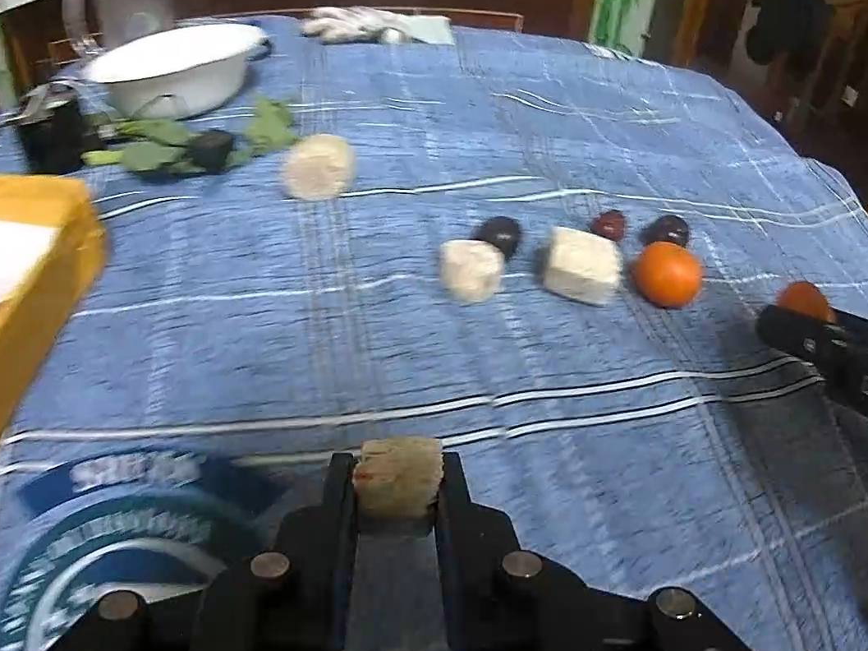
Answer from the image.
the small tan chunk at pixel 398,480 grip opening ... 1.9 centimetres.
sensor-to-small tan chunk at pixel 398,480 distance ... 10.4 centimetres.
